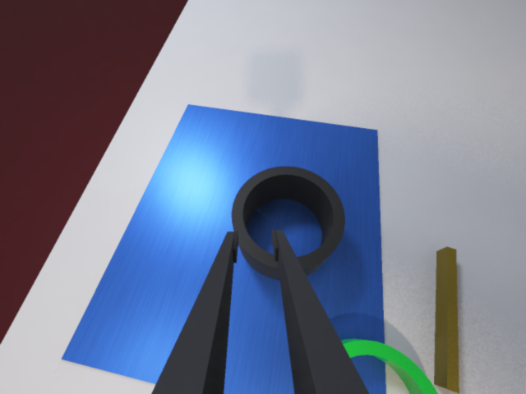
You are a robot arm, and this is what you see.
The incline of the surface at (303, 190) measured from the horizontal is 90 degrees.
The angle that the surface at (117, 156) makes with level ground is 0 degrees.
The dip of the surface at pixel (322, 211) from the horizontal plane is 90 degrees.
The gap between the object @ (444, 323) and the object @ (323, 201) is 0.099 m.
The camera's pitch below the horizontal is 62 degrees.
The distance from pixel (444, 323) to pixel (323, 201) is 0.137 m.
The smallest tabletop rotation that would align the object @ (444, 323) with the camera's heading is 21 degrees.
